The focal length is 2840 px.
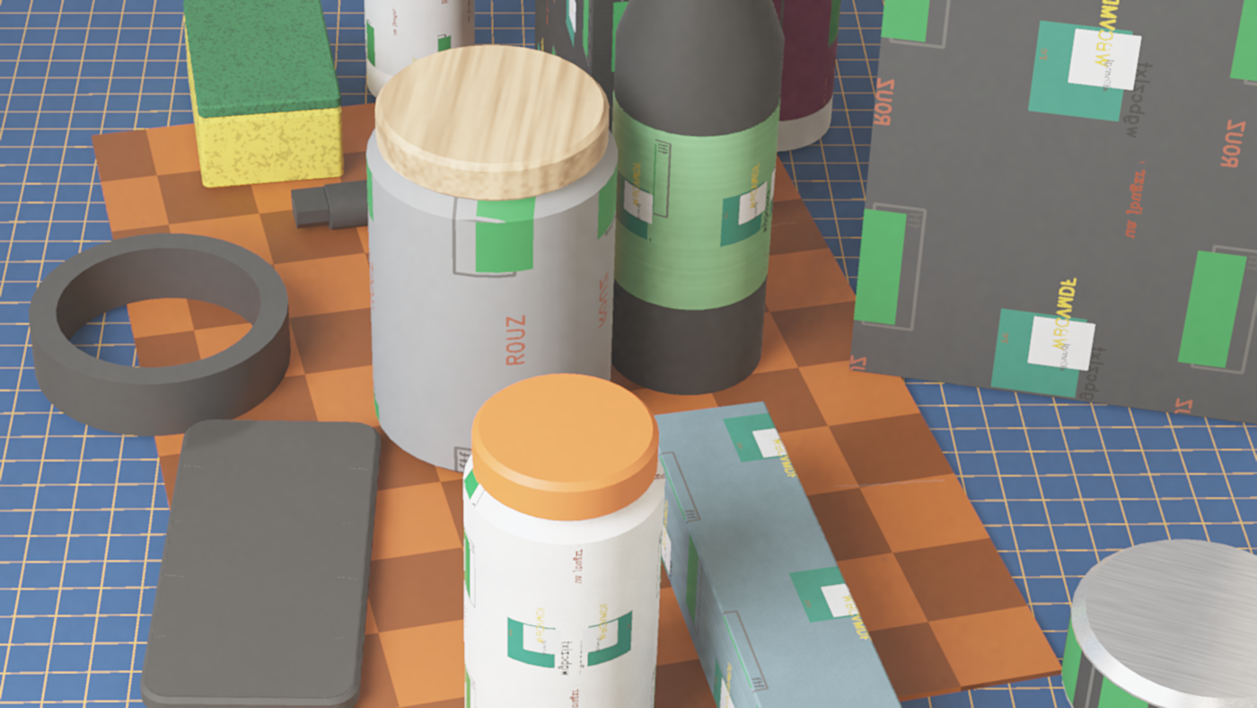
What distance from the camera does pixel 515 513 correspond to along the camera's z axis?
842 millimetres

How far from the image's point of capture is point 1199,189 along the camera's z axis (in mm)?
1005

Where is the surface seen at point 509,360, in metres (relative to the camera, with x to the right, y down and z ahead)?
(-0.041, 0.002, 0.986)

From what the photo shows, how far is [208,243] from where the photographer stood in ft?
3.59

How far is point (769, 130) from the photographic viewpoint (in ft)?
3.32

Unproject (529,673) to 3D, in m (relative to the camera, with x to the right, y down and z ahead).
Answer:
(-0.031, 0.098, 0.872)

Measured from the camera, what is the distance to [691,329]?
104.7cm

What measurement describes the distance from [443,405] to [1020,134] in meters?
0.23

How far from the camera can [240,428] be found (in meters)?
1.03

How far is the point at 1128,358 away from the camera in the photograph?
1.05 metres

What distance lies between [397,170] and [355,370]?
5.26 inches

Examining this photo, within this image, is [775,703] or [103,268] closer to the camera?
[775,703]

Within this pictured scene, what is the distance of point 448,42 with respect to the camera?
1.21m

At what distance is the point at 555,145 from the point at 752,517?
141 millimetres

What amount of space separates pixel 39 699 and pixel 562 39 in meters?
0.38

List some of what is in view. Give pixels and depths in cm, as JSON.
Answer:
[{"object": "phone", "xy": [265, 567], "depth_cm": 96.9}, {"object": "plug", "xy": [331, 206], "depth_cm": 113.6}]

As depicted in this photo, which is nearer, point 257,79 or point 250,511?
point 250,511

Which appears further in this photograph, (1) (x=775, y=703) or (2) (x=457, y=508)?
(2) (x=457, y=508)
